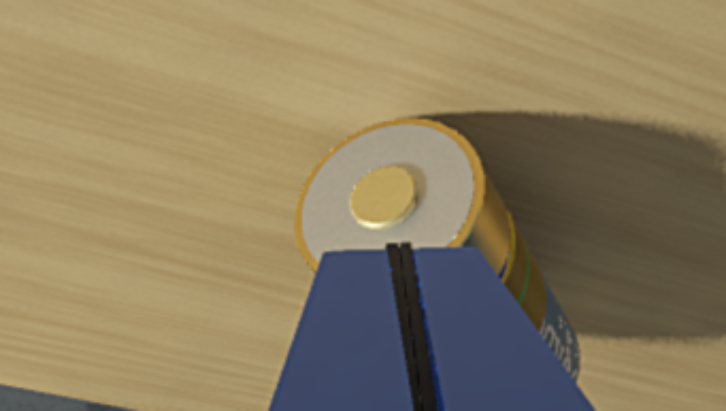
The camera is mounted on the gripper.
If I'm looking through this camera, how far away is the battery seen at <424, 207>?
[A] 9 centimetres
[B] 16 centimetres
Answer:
B
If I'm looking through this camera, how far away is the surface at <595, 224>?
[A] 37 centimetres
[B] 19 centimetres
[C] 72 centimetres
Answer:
B
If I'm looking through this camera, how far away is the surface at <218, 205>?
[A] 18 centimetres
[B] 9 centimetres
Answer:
A
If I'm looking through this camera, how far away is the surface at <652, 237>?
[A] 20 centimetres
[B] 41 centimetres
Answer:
A
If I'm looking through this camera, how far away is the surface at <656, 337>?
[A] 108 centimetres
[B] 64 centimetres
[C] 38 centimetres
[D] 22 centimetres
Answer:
D
